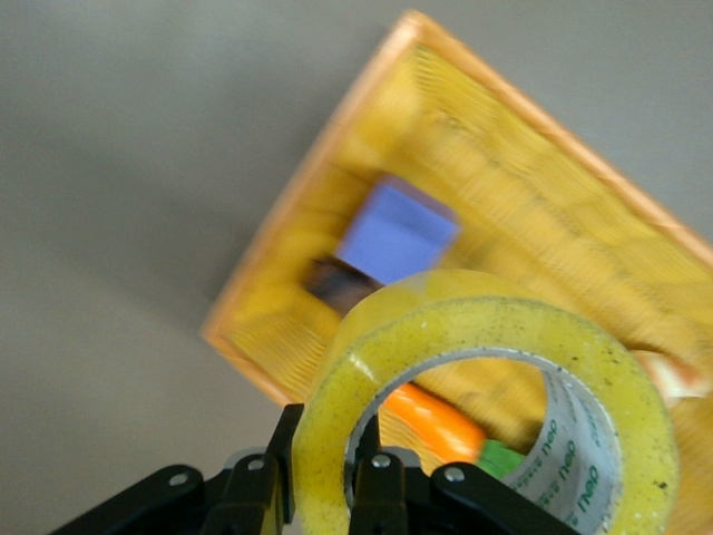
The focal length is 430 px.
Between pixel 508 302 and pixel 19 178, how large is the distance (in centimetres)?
48.9

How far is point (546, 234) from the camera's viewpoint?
328 mm

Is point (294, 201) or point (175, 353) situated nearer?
point (294, 201)

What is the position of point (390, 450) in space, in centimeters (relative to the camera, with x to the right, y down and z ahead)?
(1.0, 5.6, 13.2)

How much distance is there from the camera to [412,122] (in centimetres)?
31.7

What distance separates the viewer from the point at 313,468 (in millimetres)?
126

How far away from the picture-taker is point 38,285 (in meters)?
0.446

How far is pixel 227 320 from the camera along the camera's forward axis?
1.103ft

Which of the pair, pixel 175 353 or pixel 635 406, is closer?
pixel 635 406

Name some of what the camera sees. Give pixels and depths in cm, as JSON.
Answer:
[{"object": "tape", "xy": [490, 414], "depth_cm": 37.8}]

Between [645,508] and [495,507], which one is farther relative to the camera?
[645,508]

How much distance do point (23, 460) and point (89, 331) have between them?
216mm

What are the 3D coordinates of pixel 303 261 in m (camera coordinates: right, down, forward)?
(-0.046, -0.007, 0.359)

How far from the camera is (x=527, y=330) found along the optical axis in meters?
0.119

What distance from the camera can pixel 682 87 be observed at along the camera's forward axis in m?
0.291

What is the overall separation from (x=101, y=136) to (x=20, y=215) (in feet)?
0.431

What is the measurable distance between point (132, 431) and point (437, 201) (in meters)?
0.411

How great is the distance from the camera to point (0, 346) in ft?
1.563
